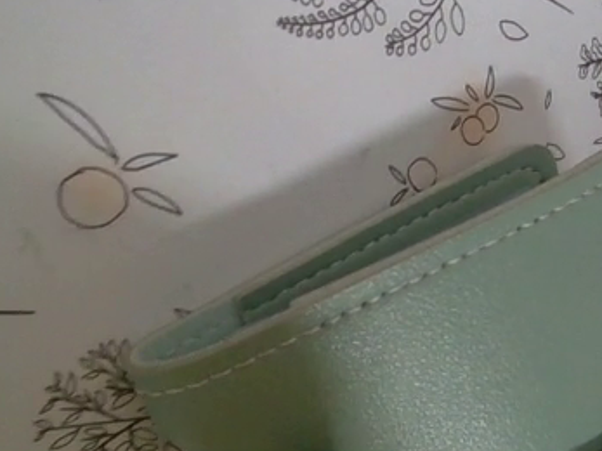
[INFO] the card holder @ (x=472, y=361) distance to camera: 91 millimeters
[INFO] which nearer pixel (x=474, y=9) vs pixel (x=165, y=63): Pixel (x=165, y=63)
[INFO] pixel (x=47, y=413) distance from the card holder @ (x=472, y=361): 56 millimeters
[INFO] pixel (x=13, y=339) depth value: 83 millimeters
[INFO] pixel (x=47, y=413) depth from viewpoint: 85 millimeters
[INFO] straight-line distance pixel (x=512, y=226) to pixel (x=165, y=63): 51 millimeters
[INFO] depth of pixel (x=512, y=226): 92 millimeters
